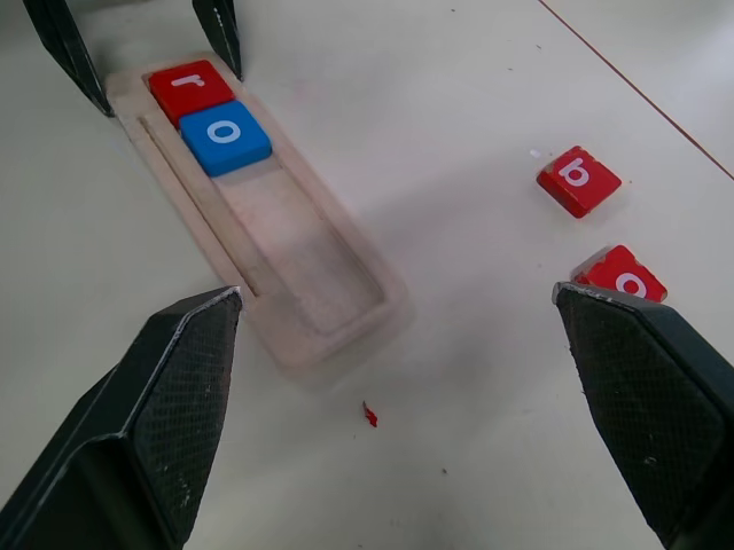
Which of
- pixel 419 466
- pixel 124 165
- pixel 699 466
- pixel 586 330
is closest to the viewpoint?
pixel 699 466

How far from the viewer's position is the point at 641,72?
263mm

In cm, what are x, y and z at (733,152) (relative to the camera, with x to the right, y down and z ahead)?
(19.8, -6.5, 23.8)

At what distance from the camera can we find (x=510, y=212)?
0.683 feet

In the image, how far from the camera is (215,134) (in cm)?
20.3

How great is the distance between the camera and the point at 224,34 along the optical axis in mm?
225

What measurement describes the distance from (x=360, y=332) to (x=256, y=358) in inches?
1.57

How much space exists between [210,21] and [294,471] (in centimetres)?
21.6

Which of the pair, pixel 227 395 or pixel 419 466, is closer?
pixel 227 395

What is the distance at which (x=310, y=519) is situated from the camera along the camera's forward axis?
140mm

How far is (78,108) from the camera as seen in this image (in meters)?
0.212

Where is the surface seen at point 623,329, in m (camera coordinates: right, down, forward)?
(0.045, 0.010, 0.077)

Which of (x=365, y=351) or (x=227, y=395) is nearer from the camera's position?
(x=227, y=395)

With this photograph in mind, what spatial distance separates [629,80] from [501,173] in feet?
0.378

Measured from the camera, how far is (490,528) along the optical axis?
142 mm

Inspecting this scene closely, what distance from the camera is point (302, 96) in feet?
0.742

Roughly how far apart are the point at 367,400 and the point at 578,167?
0.499 ft

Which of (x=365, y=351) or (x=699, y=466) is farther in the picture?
(x=365, y=351)

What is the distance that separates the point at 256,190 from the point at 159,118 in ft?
0.206

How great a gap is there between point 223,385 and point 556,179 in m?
0.185

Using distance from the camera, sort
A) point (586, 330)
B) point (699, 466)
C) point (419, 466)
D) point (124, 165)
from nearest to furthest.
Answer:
point (699, 466) < point (586, 330) < point (419, 466) < point (124, 165)

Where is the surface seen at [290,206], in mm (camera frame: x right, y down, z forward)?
(-31, -29, 197)

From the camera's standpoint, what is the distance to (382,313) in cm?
17.8
